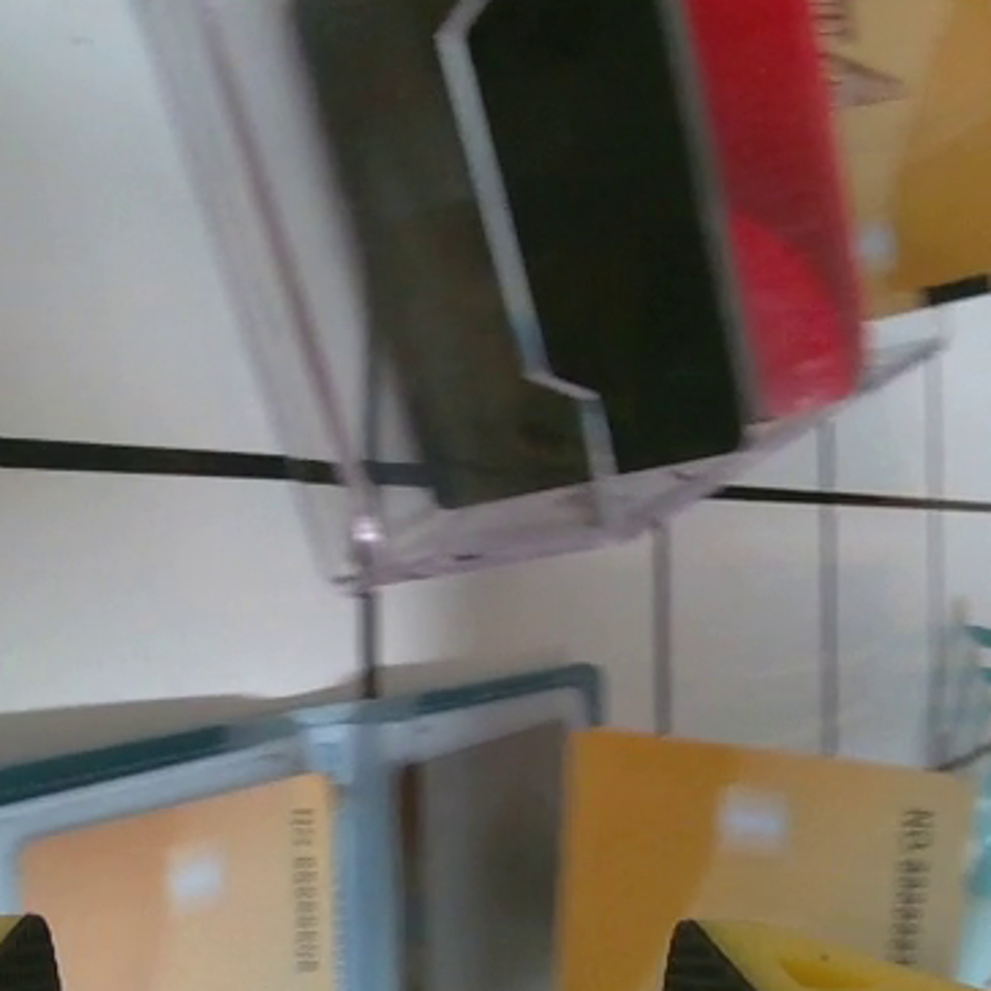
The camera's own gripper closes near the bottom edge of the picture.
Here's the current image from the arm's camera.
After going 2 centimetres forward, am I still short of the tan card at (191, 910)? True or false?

True.

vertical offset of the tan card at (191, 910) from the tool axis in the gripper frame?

3.4 centimetres down.

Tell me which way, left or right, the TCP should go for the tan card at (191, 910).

left

